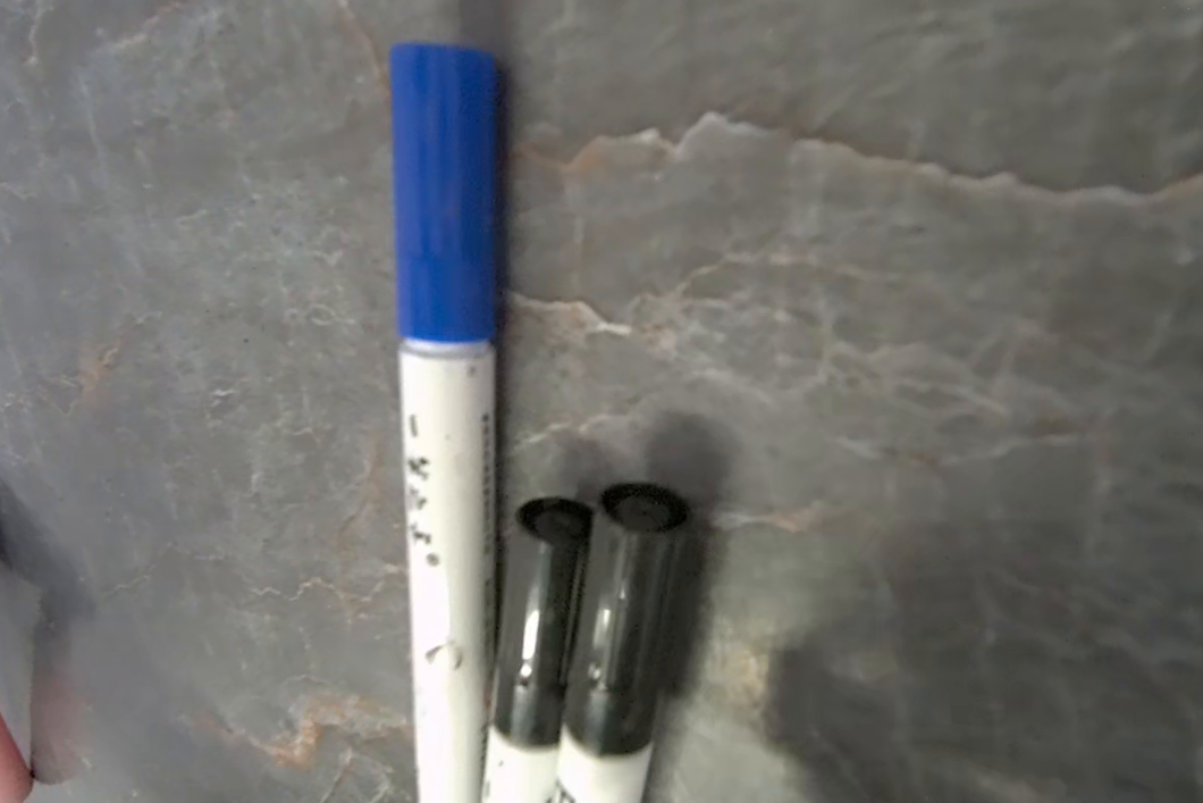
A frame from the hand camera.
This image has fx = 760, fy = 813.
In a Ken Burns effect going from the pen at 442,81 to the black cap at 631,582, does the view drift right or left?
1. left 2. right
2. right
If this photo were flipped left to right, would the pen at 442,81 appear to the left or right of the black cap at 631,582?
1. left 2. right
2. right
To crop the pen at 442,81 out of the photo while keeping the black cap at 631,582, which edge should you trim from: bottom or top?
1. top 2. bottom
1. top
